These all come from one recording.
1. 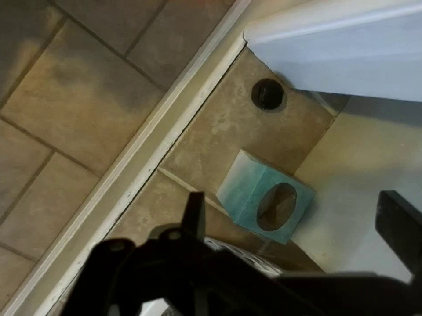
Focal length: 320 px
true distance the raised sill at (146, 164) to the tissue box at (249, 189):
20.6 centimeters
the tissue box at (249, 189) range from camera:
53.8 centimeters
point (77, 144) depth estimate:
91.6 centimeters
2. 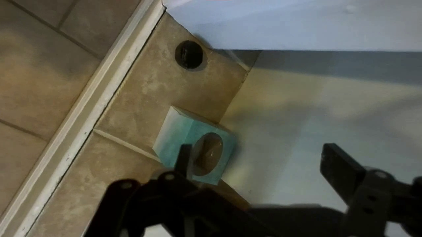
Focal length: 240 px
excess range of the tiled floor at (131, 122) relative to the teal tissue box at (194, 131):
6.9 centimeters
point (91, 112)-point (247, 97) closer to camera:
Point (91, 112)
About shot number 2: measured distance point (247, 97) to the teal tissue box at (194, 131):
19.9 centimeters
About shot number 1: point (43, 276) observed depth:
85.0 centimeters
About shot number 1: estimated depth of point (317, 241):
53.2 centimeters
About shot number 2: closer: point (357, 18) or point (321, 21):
Point (357, 18)
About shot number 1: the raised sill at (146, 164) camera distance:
61.7 centimeters
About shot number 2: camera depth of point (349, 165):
12.7 centimeters
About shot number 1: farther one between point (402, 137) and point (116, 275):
Point (402, 137)
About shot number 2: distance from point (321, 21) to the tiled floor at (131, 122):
40.1 centimeters
